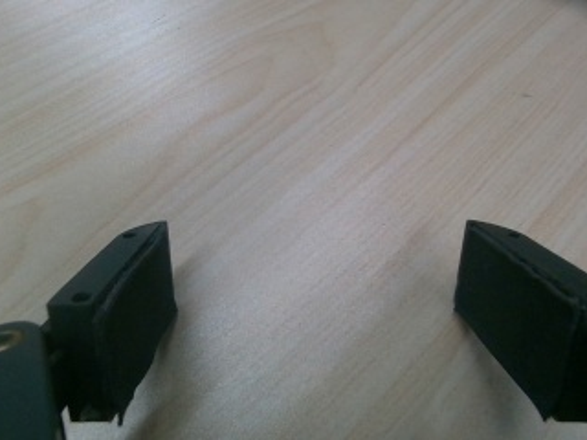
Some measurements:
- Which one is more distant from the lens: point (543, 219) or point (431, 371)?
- Point (543, 219)
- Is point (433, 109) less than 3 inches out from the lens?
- Nope
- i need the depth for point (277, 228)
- 4.6 inches
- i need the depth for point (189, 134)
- 5.3 inches
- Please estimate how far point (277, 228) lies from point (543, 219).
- 3.2 inches
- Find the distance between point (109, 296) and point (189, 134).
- 3.2 inches
